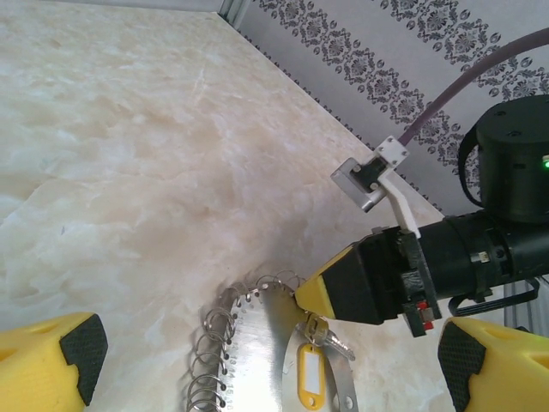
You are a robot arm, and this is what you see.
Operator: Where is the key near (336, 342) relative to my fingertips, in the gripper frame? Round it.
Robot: The fingertips will meet the key near (336, 342) after a gripper-frame move of 2 inches right, 6 inches down and 6 inches forward.
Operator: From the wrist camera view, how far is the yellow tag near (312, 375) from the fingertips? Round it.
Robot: That's about 8 inches.
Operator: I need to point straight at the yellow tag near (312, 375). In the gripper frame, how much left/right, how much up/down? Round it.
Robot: It's 1 inch to the right and 6 inches down in the gripper's frame.
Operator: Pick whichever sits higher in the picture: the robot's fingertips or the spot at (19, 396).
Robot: The robot's fingertips are higher in the picture.
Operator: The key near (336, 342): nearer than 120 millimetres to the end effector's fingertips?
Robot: No
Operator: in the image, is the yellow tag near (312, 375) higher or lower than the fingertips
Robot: In the image, the yellow tag near (312, 375) appears lower than the fingertips.
